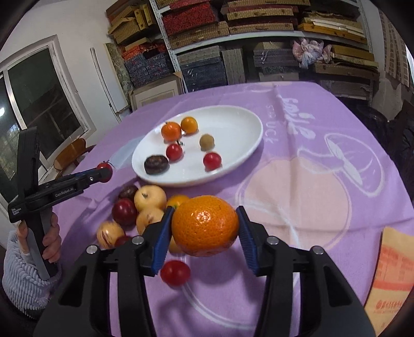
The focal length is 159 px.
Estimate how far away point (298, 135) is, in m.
0.251
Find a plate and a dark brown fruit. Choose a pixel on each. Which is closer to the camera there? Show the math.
Plate: at (233, 117), depth ~ 33.6 cm
Dark brown fruit: at (157, 164), depth ~ 25.9 cm
Comparison: 25.9 < 33.6
Answer: dark brown fruit
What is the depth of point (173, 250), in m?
0.158
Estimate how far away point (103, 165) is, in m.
0.217
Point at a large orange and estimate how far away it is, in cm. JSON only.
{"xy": [205, 224], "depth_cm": 9.4}
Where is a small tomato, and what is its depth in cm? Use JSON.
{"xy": [175, 273], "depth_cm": 12.5}
